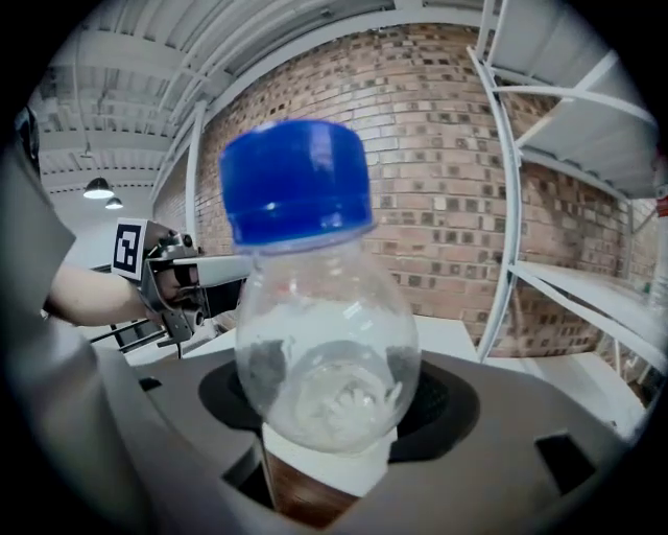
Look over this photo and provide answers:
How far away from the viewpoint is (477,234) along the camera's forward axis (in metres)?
0.459

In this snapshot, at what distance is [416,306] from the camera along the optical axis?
2.000 feet

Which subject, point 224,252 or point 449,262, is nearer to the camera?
point 449,262

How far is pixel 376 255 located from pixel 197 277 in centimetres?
60.7

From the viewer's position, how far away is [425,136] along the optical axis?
46.4 centimetres

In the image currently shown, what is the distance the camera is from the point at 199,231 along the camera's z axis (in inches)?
55.30

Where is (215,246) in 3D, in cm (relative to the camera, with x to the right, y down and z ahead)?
(-110.9, -16.6, 126.1)

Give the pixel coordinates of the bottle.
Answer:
(314, 313)

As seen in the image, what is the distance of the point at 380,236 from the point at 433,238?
0.209 meters

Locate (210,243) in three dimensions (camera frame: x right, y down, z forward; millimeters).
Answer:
(-1224, -196, 1312)

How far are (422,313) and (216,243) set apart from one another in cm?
163.9

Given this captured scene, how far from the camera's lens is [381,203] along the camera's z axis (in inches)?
23.51

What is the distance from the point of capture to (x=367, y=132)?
554 mm

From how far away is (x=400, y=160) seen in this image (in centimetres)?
52.9

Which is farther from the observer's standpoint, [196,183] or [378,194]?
[196,183]

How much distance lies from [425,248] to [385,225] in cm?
18.0

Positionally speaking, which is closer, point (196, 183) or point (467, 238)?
point (467, 238)

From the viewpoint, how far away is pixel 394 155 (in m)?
0.534
